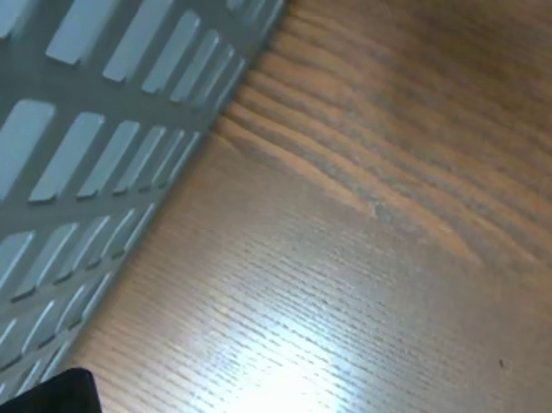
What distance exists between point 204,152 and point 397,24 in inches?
4.65

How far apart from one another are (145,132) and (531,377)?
21.1cm

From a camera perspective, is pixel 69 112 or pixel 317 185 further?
pixel 317 185

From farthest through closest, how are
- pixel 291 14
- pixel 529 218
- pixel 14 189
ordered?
pixel 291 14 → pixel 529 218 → pixel 14 189

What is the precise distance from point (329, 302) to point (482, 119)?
120 mm

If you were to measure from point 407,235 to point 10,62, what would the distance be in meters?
0.199

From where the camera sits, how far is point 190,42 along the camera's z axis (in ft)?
0.560

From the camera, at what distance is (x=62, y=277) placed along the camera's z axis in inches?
7.81

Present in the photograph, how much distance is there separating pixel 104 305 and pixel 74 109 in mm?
190

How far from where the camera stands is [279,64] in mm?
279

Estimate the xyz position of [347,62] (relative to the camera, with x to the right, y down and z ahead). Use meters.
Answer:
(0.037, -0.073, 0.271)

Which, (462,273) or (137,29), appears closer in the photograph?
(137,29)

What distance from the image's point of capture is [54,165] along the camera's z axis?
0.143 metres

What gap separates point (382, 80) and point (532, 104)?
0.075m

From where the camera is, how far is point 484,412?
258mm

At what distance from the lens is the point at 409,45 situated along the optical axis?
26.3 cm

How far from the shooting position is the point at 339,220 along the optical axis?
0.273 m

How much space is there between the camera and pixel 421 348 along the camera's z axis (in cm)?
26.5

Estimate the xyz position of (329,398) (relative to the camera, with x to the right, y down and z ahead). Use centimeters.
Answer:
(2.8, 9.9, 27.6)

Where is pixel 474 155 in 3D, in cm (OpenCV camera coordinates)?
(9.8, -2.5, 25.7)

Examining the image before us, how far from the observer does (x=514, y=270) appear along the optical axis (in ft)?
0.831

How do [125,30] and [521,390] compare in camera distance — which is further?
[521,390]

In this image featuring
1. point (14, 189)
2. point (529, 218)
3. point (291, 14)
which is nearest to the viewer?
point (14, 189)
